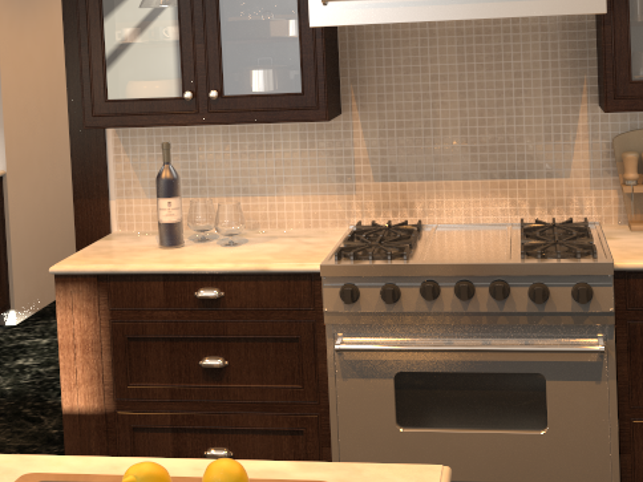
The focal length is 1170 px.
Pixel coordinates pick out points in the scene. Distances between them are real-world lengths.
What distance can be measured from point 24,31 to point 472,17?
4.07 m

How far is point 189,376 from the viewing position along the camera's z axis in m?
4.02

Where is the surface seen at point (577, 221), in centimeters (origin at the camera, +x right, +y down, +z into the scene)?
(92, -8, 429)

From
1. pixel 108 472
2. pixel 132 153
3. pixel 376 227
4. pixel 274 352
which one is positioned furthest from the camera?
pixel 132 153

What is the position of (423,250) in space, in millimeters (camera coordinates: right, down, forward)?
(336, 28, 3935)

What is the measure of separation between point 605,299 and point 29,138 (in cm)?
437

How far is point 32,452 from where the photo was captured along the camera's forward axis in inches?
193

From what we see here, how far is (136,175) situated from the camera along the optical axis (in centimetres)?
454

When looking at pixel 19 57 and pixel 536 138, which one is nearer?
pixel 536 138

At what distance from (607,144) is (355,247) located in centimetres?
103

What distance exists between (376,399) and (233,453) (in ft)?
1.75

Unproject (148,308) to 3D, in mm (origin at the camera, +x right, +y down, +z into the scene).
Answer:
(-581, 223, 3987)

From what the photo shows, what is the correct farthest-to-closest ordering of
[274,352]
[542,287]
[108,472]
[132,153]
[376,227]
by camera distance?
[132,153], [376,227], [274,352], [542,287], [108,472]

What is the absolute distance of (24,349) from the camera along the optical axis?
21.0ft

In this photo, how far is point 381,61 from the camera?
4.30 metres

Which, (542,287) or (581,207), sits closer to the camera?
(542,287)

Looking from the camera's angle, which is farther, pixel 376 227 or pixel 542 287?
pixel 376 227

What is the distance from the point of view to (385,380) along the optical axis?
12.7 feet

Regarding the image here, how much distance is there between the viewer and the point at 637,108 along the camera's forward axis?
3.89 m

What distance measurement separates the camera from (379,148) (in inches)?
172

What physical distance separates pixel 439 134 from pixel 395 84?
0.81ft

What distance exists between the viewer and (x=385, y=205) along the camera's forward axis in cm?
440

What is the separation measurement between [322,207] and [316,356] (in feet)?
2.36
